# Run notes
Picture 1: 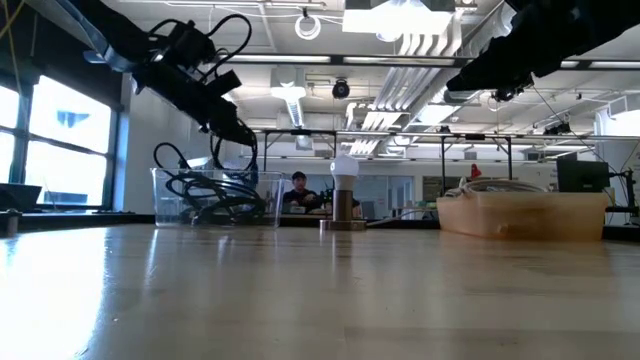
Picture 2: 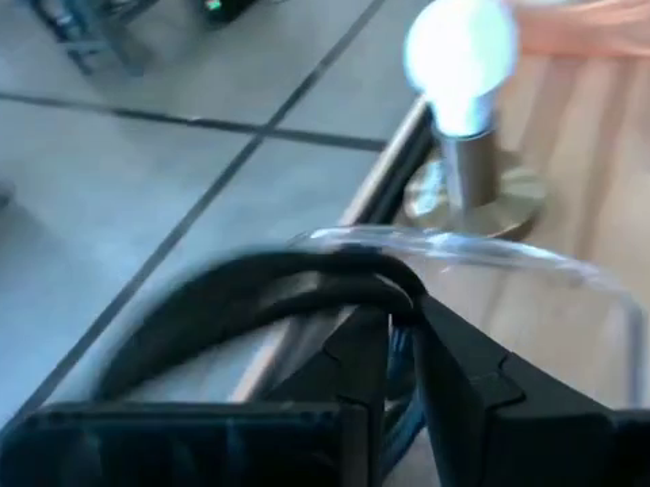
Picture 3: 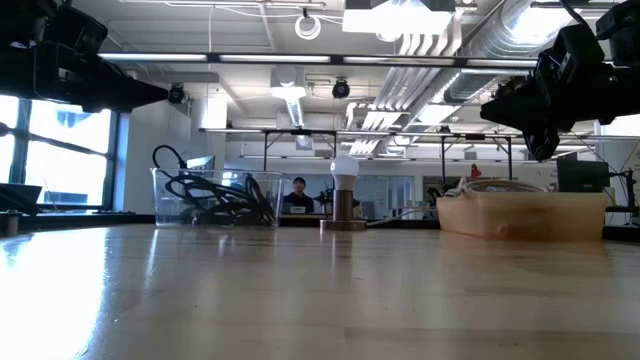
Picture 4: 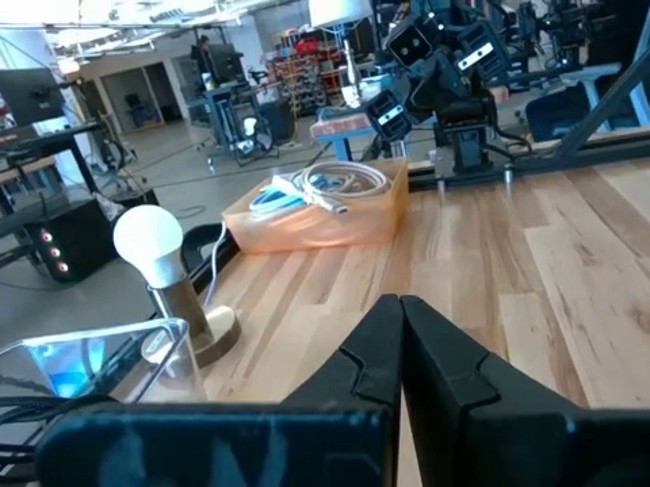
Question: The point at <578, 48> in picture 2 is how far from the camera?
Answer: 40cm from the camera.

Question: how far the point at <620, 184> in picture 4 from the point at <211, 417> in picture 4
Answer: ~67cm

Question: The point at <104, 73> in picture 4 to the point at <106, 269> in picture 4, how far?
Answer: Around 243cm, point to point.

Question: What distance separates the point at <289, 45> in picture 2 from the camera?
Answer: 267cm, roughly.

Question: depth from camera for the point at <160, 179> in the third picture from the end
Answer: 212cm from the camera.

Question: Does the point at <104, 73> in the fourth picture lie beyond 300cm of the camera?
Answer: Yes

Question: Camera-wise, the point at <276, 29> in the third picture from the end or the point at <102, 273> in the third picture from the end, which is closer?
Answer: Closer: the point at <102, 273> in the third picture from the end

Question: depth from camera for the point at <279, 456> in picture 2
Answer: 4cm or so.

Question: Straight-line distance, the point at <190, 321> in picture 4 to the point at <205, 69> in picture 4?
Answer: Somewhere around 471cm.

